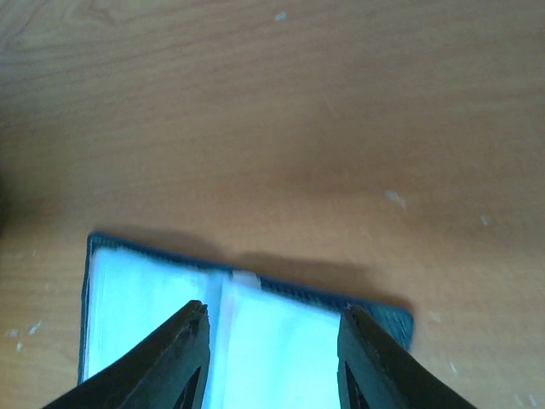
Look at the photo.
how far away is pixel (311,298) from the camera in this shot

I'd estimate 5 in.

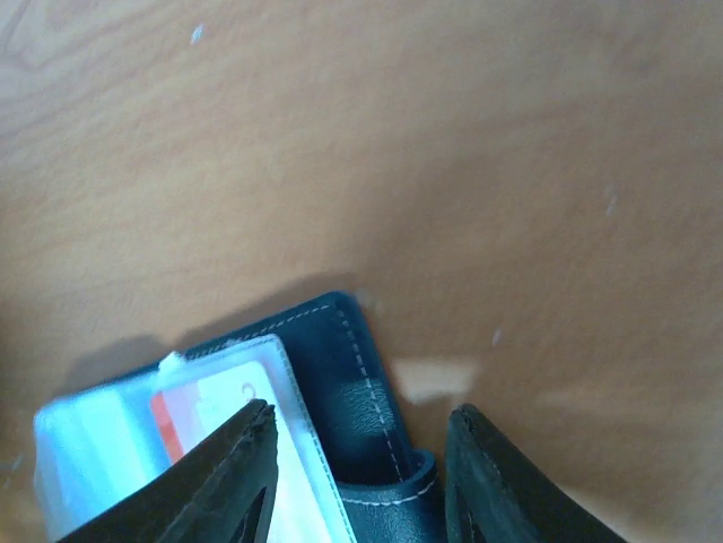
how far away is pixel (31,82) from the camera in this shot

I'd estimate 6 in.

